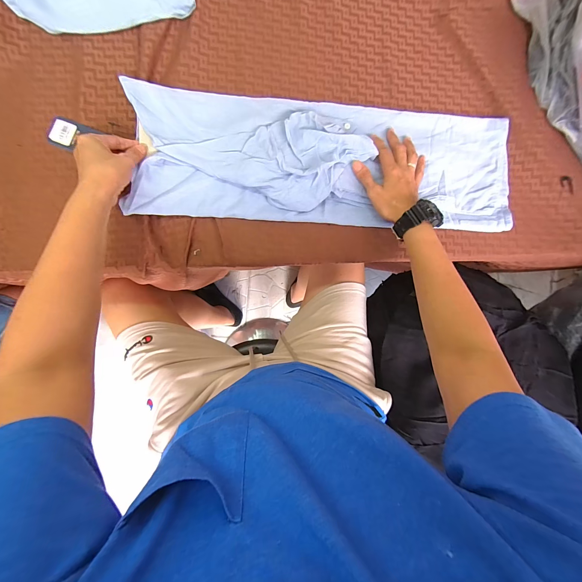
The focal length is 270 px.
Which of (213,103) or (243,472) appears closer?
(243,472)

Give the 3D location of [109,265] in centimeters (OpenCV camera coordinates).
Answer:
(-28.5, -4.0, 41.9)

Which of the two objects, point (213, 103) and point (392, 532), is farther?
point (213, 103)

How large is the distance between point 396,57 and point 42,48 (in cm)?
59.8

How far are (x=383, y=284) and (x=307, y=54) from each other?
1.555 ft

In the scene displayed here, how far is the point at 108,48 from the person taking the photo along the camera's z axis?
43.9cm

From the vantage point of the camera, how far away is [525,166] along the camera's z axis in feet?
1.635

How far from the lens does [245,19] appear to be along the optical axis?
0.462m

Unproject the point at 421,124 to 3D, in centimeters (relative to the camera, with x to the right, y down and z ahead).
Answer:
(23.8, -30.5, 48.7)

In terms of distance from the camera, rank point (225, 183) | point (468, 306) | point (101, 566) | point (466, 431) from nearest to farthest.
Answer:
point (101, 566) < point (466, 431) < point (468, 306) < point (225, 183)

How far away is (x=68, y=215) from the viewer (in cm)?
30.2

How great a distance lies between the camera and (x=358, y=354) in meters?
0.542

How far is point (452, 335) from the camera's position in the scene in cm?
35.4

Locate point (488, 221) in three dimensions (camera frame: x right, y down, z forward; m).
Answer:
(0.358, -0.125, 0.483)

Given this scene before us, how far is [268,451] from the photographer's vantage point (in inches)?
10.21

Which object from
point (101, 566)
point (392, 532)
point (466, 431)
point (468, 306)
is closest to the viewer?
point (101, 566)

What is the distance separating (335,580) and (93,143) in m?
0.511

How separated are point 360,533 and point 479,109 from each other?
679 mm

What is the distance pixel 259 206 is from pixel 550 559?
0.463 metres

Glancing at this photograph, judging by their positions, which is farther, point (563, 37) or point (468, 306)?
point (563, 37)

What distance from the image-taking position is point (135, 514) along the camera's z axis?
201mm

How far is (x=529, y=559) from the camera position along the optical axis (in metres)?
0.154

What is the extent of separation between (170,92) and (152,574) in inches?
22.66
